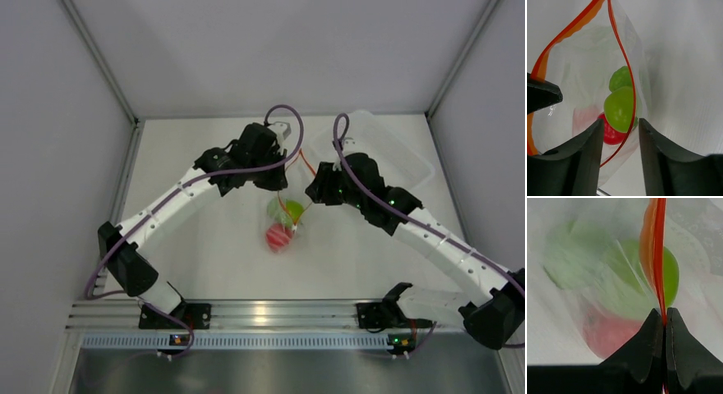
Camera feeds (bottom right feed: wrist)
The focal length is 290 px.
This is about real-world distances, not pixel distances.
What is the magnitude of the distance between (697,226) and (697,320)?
132 millimetres

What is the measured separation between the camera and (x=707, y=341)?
421mm

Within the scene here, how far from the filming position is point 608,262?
0.362m

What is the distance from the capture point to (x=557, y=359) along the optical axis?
15.12 inches

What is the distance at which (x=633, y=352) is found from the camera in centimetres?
9.2

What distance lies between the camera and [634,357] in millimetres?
87

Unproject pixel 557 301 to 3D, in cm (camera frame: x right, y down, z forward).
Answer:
(-8.1, 0.7, 37.0)

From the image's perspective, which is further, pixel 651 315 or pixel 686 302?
pixel 686 302

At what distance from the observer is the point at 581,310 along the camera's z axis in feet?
1.233

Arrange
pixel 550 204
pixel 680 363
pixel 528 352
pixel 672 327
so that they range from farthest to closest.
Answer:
pixel 528 352 → pixel 550 204 → pixel 672 327 → pixel 680 363

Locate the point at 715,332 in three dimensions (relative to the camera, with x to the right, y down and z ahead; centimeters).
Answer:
(13.2, 5.4, 42.1)

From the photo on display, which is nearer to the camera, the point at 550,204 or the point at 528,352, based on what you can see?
the point at 550,204

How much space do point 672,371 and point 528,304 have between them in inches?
12.41

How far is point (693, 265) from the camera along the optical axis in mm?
395

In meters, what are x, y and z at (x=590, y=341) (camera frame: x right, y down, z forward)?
(-0.043, 0.058, 0.386)

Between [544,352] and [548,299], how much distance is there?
6.6cm

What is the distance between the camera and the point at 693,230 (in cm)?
38.6

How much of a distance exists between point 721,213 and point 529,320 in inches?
11.26

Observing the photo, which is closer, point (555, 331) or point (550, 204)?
point (550, 204)

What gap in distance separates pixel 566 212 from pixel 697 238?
173 millimetres

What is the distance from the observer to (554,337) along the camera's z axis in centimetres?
37.8

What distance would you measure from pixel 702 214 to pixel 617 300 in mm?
163

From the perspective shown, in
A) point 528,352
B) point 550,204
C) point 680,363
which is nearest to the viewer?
point 680,363
